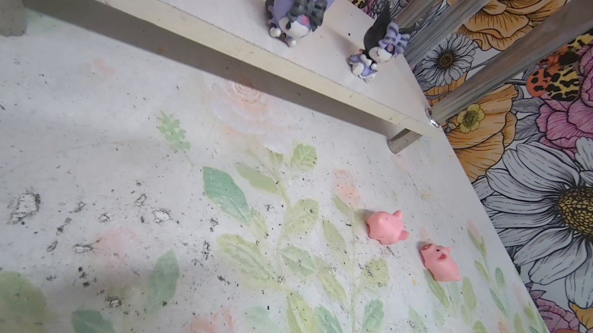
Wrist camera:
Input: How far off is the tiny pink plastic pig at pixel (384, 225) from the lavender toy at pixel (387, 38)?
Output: approximately 17.1 cm
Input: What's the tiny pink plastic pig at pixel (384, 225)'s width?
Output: approximately 3.9 cm
